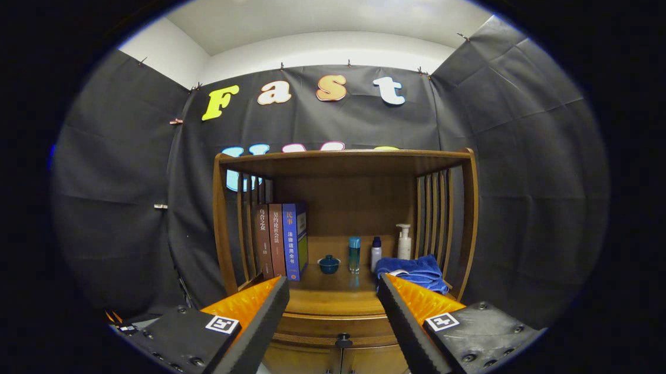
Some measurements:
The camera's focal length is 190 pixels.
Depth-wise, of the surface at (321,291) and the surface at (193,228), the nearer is the surface at (321,291).
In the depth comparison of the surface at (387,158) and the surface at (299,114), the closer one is the surface at (387,158).
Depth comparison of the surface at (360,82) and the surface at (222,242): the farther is the surface at (360,82).
